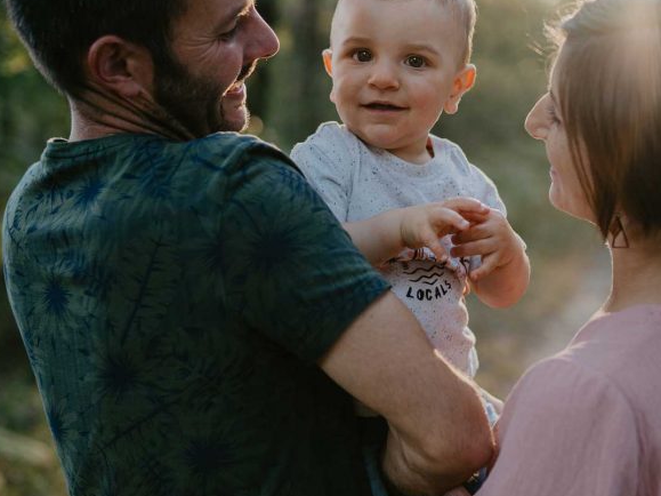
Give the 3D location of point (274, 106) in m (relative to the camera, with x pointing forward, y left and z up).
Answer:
(11.69, 0.73, 1.86)

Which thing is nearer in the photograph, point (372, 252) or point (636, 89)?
point (636, 89)

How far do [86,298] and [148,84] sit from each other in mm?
435

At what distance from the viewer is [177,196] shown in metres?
1.44

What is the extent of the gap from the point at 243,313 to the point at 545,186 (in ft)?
46.5

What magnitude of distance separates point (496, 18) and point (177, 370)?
39.0 ft

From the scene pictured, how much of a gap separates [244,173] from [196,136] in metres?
0.38

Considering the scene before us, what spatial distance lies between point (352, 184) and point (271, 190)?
0.56 metres

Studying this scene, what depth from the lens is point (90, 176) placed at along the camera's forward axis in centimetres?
156

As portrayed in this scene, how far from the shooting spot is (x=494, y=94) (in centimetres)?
1313

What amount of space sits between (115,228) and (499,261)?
86cm

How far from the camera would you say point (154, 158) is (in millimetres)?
1505

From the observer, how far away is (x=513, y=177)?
1341 cm

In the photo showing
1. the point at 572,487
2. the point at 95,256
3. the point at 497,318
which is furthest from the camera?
the point at 497,318

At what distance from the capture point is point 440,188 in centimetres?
208

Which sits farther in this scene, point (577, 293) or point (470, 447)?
point (577, 293)

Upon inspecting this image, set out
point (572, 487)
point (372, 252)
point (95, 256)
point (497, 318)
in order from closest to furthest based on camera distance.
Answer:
point (572, 487)
point (95, 256)
point (372, 252)
point (497, 318)

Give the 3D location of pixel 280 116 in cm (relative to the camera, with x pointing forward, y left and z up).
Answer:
(1156, 65, 172)

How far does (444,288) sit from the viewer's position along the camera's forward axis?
1.95 m

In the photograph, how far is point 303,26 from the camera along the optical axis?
11381 millimetres

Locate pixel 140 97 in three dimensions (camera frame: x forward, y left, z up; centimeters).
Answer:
(168, 36, 28)

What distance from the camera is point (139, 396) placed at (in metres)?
1.49

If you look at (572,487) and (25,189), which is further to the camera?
(25,189)
